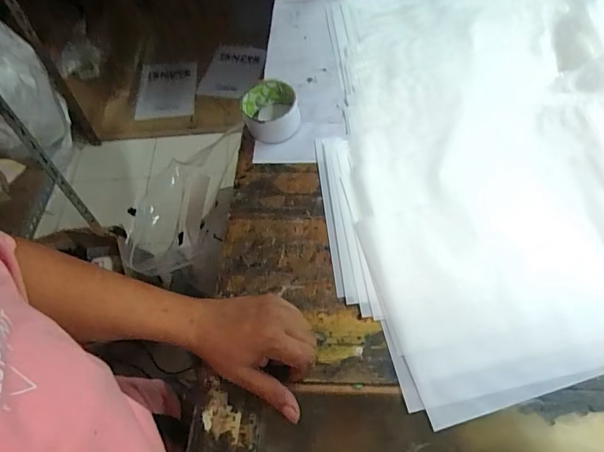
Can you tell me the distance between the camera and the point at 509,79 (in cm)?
61.3

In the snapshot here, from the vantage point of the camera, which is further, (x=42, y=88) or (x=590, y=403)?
(x=42, y=88)

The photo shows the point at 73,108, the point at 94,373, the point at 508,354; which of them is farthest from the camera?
the point at 73,108

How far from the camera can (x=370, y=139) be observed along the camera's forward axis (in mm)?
617

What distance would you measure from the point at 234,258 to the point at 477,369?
30.8 centimetres

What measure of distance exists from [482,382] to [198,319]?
304 millimetres

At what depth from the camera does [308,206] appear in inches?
22.66

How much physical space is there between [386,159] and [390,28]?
291 millimetres

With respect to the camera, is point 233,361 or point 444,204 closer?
point 233,361

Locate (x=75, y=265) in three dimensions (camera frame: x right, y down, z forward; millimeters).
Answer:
(-230, 40, 437)

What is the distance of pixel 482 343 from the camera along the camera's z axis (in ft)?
1.520

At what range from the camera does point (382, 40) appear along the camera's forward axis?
72.0 centimetres

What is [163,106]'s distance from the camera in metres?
1.835

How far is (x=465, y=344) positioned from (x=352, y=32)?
1.885 ft

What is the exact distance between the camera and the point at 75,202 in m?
1.336

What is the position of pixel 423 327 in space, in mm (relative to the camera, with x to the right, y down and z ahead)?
(137, 114, 476)

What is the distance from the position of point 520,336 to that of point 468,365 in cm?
7.1

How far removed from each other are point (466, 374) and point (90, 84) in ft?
6.194

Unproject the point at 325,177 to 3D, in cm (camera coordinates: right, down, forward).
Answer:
(3.3, -6.8, 59.3)

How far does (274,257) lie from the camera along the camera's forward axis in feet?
1.749

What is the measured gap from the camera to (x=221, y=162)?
30.97 inches

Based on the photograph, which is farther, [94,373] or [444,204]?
[444,204]

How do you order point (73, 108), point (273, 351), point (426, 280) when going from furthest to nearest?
point (73, 108) → point (426, 280) → point (273, 351)
